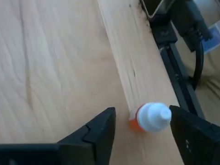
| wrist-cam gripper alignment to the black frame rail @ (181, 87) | right: 39 mm, up: 7 mm |
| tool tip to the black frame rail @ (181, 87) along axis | 29 mm |
